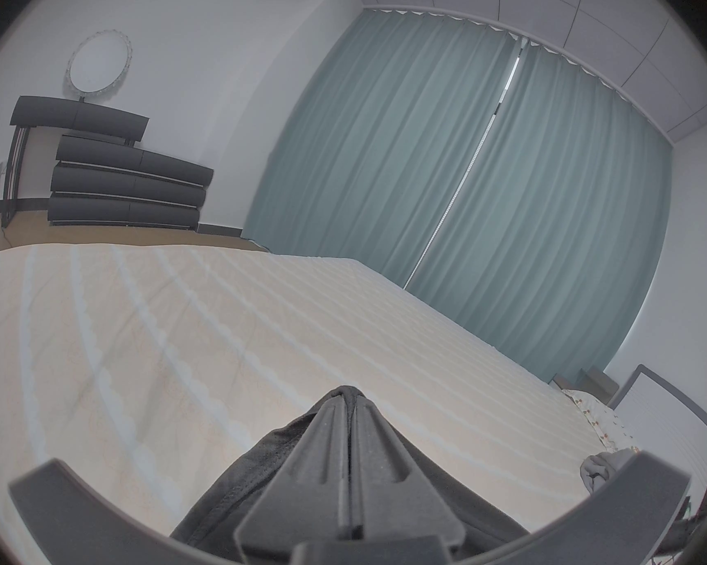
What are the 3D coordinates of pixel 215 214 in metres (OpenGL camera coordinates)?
(-1.232, 0.624, -1.655)

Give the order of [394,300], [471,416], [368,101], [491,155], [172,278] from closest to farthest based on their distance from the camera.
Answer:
[172,278], [471,416], [394,300], [491,155], [368,101]

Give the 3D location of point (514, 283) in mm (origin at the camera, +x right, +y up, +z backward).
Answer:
(1021, 3, -1153)

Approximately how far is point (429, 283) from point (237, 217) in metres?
1.823

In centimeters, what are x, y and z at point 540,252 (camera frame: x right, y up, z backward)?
(118.0, 20.5, -106.7)

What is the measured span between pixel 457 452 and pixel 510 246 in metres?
1.337

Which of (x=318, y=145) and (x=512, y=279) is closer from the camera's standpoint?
(x=512, y=279)

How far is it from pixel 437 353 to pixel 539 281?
1.140 m

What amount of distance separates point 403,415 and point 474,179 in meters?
1.450

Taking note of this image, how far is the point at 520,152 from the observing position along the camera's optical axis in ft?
3.405

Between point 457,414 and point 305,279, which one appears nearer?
point 457,414

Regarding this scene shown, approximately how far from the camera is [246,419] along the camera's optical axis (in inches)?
6.00

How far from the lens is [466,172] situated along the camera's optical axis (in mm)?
1197

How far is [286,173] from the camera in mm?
1726

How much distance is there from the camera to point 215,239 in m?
1.641

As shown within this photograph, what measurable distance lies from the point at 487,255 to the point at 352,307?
111.2 cm

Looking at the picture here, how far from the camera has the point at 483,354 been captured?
72.8cm

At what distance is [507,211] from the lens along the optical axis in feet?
3.698

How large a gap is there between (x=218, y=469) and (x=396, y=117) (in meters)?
1.875

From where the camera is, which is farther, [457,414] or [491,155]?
[491,155]

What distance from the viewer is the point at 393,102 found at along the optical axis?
1313mm

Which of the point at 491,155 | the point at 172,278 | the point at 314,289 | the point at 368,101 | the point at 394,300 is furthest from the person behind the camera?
the point at 368,101

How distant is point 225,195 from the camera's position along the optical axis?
1.632m
